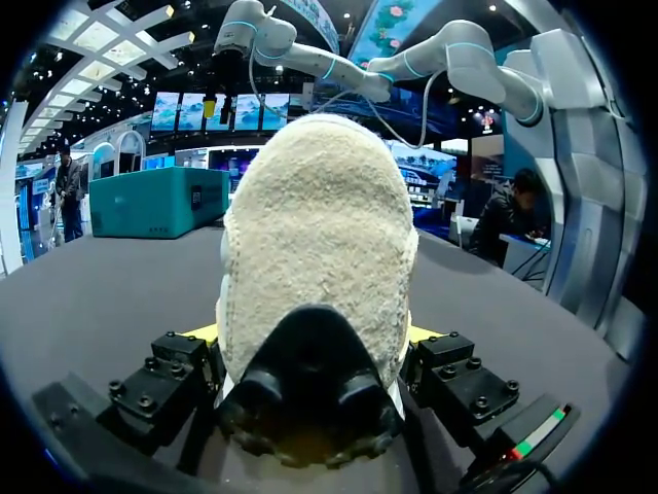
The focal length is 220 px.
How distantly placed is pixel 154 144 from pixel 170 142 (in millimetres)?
498

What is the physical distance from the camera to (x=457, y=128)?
3.45m

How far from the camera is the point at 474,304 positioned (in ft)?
0.63

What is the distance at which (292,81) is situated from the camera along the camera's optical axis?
421.8 centimetres

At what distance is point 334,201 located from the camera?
66mm

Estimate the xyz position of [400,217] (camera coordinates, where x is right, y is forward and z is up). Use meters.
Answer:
(0.026, 0.068, 0.010)

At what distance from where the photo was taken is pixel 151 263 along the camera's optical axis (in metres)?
0.24

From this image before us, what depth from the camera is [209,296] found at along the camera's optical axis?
0.19m

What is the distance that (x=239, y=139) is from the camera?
15.288ft

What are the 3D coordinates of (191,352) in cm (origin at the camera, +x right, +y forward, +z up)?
(-4.8, 6.3, -3.9)

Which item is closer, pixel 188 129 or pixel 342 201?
pixel 342 201

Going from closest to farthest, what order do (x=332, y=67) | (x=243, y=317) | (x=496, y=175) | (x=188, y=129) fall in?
1. (x=243, y=317)
2. (x=332, y=67)
3. (x=496, y=175)
4. (x=188, y=129)

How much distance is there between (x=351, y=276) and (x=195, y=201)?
48.3cm

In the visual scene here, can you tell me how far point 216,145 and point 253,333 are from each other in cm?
581.0

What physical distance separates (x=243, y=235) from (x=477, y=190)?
5495 millimetres

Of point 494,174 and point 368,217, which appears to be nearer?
point 368,217

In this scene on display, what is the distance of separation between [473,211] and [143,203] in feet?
17.89

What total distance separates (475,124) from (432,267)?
5.56m

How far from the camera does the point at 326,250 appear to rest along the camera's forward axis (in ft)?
0.21

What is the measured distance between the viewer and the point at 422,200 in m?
2.53

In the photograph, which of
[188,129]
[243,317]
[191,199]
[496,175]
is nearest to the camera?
[243,317]

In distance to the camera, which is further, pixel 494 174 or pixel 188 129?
pixel 188 129

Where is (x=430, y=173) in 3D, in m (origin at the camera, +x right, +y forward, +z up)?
(1.354, 2.380, 0.914)
